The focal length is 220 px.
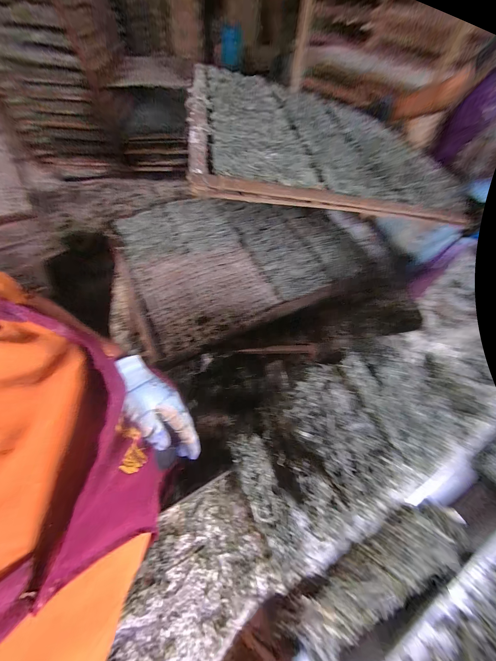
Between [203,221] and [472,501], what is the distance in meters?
1.197

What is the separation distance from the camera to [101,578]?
17.3cm

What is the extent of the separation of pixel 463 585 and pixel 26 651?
0.610m

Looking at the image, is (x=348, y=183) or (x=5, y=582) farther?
(x=348, y=183)

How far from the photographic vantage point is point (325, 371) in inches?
16.85

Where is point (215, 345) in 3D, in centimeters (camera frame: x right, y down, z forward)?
(-10.8, 5.0, 72.7)

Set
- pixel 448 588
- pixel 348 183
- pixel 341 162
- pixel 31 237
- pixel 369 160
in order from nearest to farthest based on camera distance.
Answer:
pixel 448 588 < pixel 348 183 < pixel 341 162 < pixel 369 160 < pixel 31 237

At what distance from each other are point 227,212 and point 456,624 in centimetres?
129.2

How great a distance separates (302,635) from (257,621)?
7.1cm

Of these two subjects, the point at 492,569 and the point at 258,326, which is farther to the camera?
the point at 258,326

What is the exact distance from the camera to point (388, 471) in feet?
1.136

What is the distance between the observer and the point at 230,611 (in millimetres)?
337

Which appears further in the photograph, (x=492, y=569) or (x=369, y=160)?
(x=369, y=160)

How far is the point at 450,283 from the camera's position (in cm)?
188.8

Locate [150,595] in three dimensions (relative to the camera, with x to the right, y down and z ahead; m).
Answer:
(-0.152, 0.415, 0.339)

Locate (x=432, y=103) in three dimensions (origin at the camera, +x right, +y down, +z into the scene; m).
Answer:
(0.872, -1.074, 1.023)

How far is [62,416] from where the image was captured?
18.2 cm

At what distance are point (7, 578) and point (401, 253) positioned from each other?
146.9cm

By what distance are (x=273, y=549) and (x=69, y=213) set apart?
2874 millimetres

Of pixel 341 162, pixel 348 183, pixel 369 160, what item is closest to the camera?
pixel 348 183

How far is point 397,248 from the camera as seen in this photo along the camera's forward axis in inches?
43.95

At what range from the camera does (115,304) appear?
0.852 meters

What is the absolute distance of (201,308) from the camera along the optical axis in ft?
2.552
